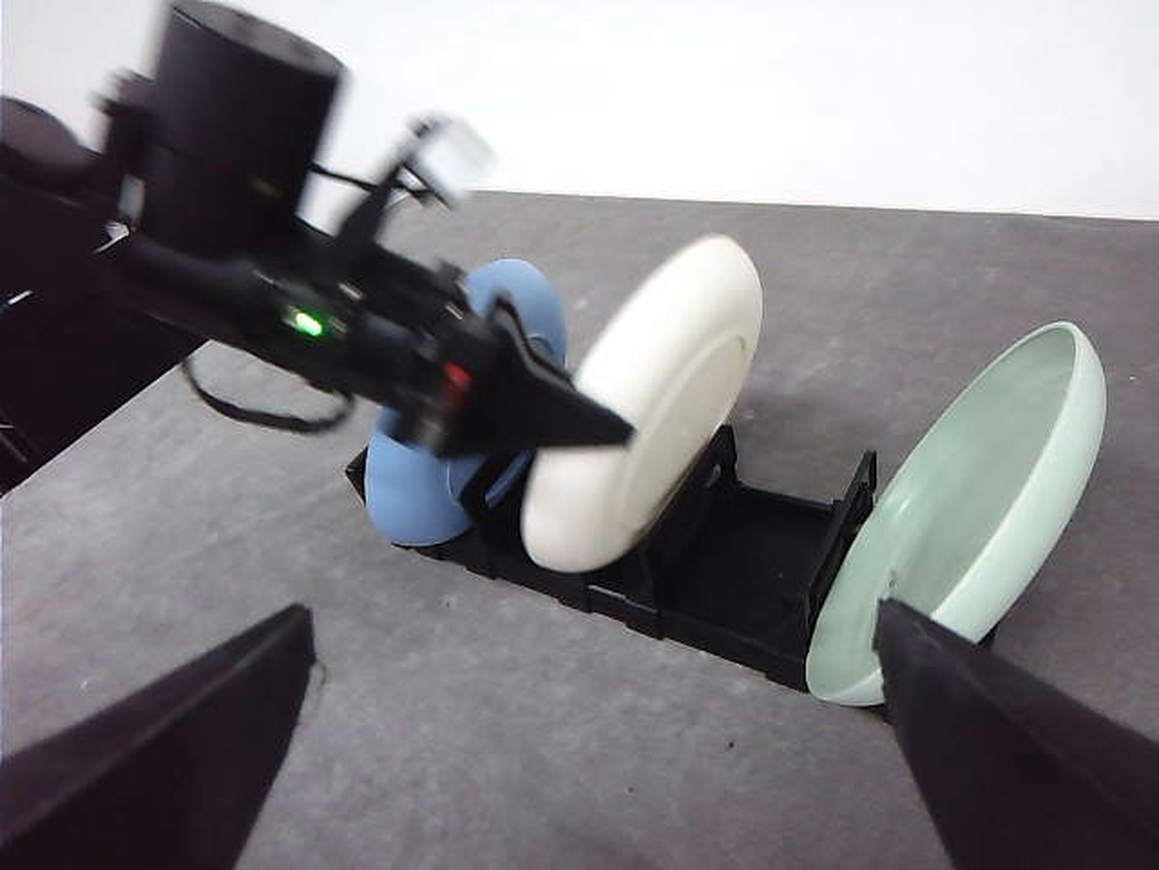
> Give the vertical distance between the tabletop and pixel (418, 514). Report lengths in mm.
~84 millimetres
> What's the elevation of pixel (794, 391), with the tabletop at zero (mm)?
~0 millimetres
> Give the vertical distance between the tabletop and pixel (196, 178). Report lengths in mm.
~319 millimetres
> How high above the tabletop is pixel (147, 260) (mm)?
~297 millimetres
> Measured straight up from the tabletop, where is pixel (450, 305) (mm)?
~241 millimetres
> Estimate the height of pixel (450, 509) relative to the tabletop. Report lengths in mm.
~70 millimetres
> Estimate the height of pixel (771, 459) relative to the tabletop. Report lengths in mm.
~0 millimetres
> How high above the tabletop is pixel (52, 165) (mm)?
~335 millimetres
